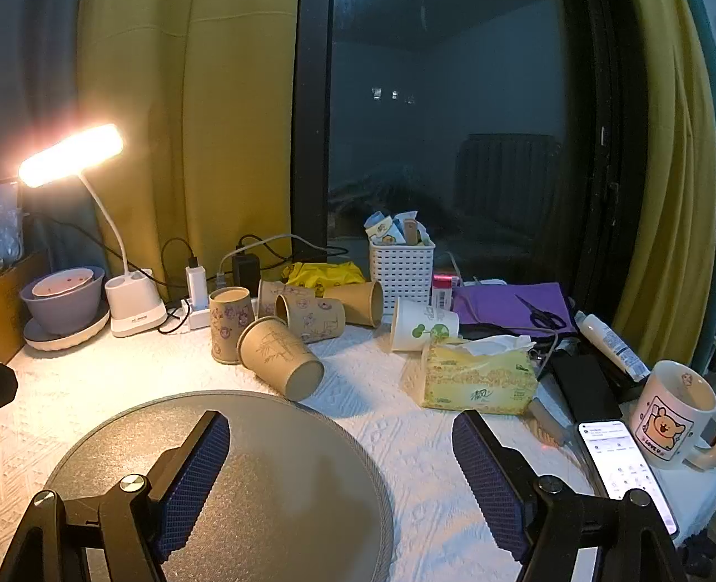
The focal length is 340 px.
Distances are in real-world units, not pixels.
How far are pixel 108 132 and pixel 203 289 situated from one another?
0.952 ft

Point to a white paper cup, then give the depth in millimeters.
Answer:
(423, 325), 423 millimeters

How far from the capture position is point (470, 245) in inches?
34.55

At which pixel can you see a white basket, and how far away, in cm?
(401,271), 54.1 cm

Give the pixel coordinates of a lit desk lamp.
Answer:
(70, 154)

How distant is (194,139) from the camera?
458 millimetres

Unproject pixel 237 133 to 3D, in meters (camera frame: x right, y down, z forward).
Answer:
(-0.186, -0.254, 0.475)

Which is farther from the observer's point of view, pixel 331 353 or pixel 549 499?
pixel 331 353

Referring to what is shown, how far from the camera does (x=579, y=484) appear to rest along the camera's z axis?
22.5 centimetres

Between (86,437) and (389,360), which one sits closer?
(86,437)

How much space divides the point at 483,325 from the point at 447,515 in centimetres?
29.6

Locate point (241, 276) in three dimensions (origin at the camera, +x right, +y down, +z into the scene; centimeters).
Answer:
(-18.8, -2.6, 52.9)

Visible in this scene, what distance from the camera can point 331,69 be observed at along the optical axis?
0.556 meters

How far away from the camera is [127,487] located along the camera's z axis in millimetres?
58

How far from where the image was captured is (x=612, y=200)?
80.2 cm

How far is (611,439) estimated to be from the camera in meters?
0.256

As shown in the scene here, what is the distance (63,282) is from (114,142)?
31.1 cm

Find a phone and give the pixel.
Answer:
[623, 469]

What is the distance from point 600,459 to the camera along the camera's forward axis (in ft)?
0.775

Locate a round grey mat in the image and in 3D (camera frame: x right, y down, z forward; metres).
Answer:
[257,513], at (-0.076, 0.169, 0.211)

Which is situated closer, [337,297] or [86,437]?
[86,437]

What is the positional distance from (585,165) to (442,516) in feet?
3.662

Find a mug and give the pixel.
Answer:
[676, 413]
